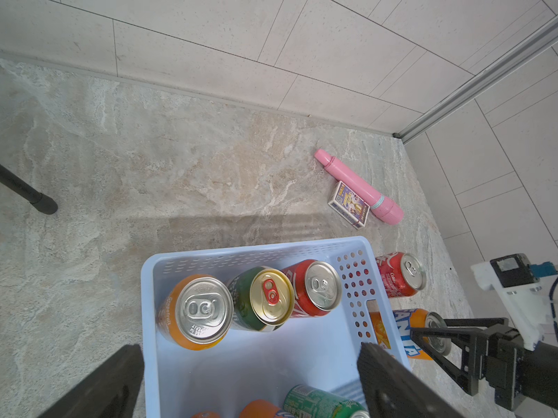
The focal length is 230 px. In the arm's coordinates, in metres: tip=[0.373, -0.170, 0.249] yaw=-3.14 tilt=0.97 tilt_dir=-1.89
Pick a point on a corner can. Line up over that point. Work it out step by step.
Corner can: at (196, 310)
Where the gripper would land: (191, 343)
Offset right in the image ≈ 0.002 m
Offset up in the image ≈ 0.024 m
Image right, in the arm's axes = (cos(yaw), sin(yaw)) = (cos(-3.14), sin(-3.14)) = (-1.000, -0.002)
Image up, in the arm's axes = (-sin(yaw), cos(yaw)) = (0.002, -1.000)
Move = offset right · image right + offset up · image up = 0.002 · (-1.000, -0.002) + 0.024 · (0.002, -1.000) = (-0.002, -0.024) m
Goal = tip + move = (0.373, -0.170) + (-0.002, -0.024) = (0.371, -0.194) m
Length of the move = √((-0.002)² + (-0.024)²) = 0.024 m
Lined up before the move (within 0.02 m)? 0.024 ≥ 0.02, so no
